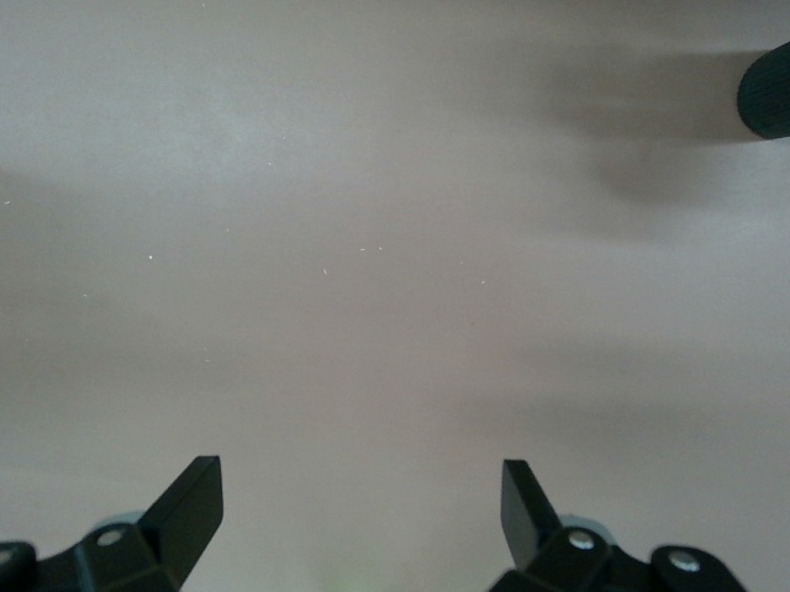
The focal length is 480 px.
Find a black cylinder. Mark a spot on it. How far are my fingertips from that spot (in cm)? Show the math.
Where the fingertips would meet: pixel (366, 471), depth ≈ 16.4 cm
Black cylinder: pixel (763, 91), depth ≈ 48.0 cm
Forward = object depth - fingertip depth = 48.0 - 16.4 = 31.6 cm
Right of the fingertips ≈ 38.1 cm
Down from the fingertips ≈ -26.9 cm
Straight-line distance = √(forward² + right² + down²) = √(31.6² + 38.1² + (-26.9)²) = 56.3 cm
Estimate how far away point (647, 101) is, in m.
0.536
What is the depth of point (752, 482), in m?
0.610
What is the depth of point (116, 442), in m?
0.643
